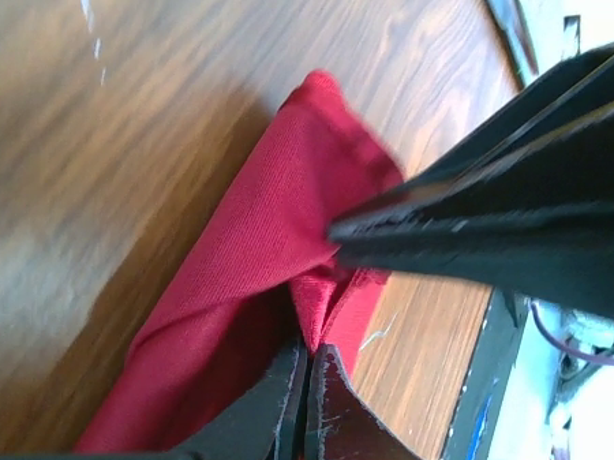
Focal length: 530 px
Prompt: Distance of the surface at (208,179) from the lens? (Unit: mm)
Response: Roughly 144 millimeters

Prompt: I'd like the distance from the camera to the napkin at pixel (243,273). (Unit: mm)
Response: Roughly 125 millimeters

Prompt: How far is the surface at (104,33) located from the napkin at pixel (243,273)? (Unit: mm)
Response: Roughly 59 millimeters

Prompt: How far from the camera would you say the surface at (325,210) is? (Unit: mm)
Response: Roughly 141 millimeters

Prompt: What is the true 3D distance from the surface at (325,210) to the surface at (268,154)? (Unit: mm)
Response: Roughly 21 millimeters

